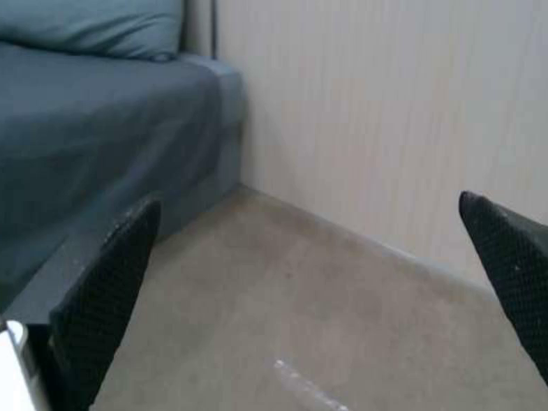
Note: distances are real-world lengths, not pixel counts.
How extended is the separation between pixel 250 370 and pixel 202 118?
1.514ft

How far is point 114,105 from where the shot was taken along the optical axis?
643 millimetres

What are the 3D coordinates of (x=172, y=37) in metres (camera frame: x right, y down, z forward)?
(-0.281, -0.349, 0.932)

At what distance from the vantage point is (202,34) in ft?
3.458

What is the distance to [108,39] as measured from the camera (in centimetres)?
88.9

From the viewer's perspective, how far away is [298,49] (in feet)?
2.969

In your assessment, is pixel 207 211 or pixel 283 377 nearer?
pixel 283 377

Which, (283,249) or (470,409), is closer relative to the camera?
(470,409)

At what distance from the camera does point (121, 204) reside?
0.674m

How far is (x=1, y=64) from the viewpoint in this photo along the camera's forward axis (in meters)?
0.736

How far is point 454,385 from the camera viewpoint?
61.6 centimetres

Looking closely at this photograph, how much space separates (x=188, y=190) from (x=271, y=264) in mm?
252

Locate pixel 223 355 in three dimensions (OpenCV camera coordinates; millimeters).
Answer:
(-93, 209, 635)

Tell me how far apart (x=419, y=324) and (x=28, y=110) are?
79.1cm

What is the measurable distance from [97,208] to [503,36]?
83.2cm

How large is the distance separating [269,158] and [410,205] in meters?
0.429

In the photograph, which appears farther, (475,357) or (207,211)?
(207,211)

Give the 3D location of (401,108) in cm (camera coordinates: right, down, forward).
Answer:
(30.8, -17.7, 81.1)

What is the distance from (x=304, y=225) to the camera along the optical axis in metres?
0.998

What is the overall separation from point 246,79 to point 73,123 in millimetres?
542

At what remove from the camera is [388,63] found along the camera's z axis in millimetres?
794
